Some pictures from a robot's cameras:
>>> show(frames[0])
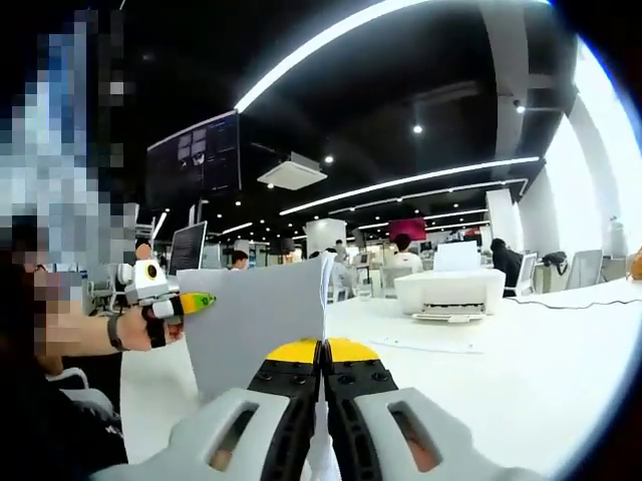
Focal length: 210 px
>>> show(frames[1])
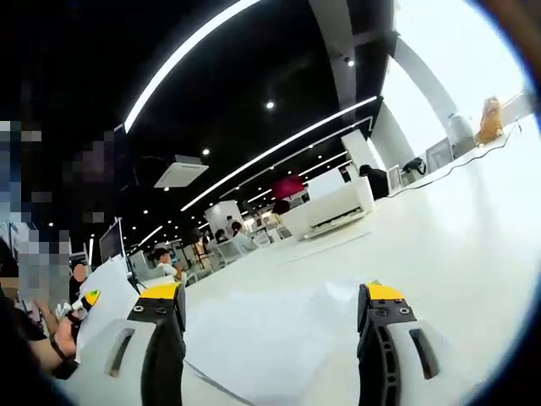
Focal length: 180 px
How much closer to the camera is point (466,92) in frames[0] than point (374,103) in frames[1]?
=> 1.99 m.
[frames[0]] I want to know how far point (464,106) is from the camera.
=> About 1.90 m.
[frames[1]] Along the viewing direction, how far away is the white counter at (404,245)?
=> About 0.22 m.
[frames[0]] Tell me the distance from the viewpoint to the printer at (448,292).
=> About 0.64 m.
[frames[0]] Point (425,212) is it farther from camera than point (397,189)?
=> Yes.
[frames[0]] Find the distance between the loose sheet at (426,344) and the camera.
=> About 0.43 m.
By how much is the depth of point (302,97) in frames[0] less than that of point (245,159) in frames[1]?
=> 2.33 m.
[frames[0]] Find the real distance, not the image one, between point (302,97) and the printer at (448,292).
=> About 2.48 m.
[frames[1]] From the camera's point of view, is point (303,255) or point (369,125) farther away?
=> Point (369,125).
